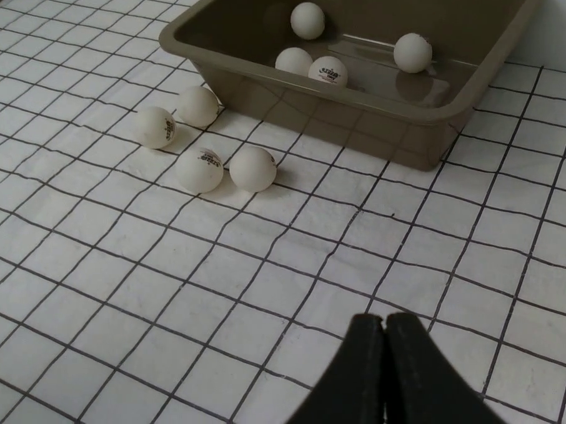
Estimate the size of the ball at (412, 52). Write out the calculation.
Physical span ≈ 4.1 cm
Opposite edges: (412, 33), (412, 73)
Apparent span = 73 − 33 = 40 px
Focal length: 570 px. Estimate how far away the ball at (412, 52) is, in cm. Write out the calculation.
Distance from the camera = focal length × physical span / apparent span = 570 × 4.1 / 40 = 58.4 cm
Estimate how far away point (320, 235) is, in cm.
47.7
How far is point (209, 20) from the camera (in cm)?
57.5
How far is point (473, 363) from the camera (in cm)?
38.6
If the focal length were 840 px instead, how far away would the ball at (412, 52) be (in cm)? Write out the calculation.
Distance from the camera = focal length × physical span / apparent span = 840 × 4.1 / 40 = 86.1 cm
